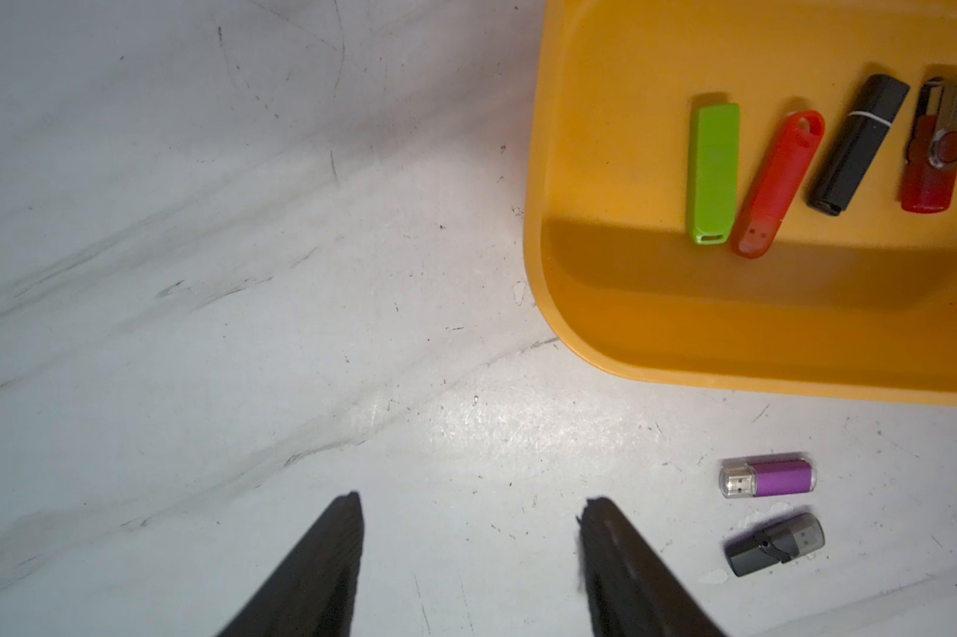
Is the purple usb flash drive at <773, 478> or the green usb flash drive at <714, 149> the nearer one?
the green usb flash drive
